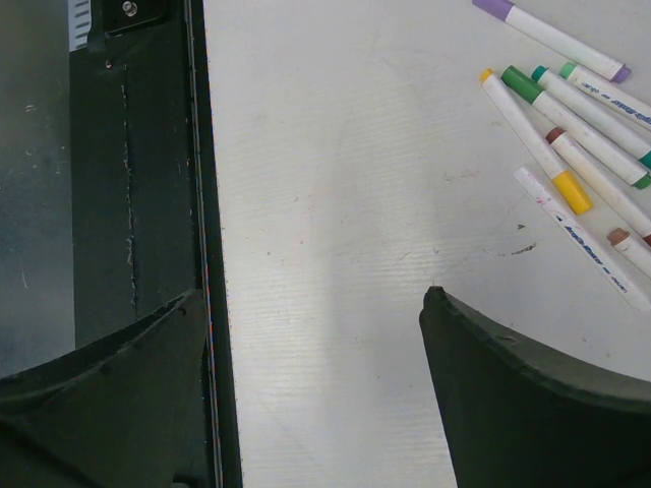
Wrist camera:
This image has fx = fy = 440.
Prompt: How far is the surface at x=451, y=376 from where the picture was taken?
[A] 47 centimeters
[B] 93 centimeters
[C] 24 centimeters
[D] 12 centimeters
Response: D

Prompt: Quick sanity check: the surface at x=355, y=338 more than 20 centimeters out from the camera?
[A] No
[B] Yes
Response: B

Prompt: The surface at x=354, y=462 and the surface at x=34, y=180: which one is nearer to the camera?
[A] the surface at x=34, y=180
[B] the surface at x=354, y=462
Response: B

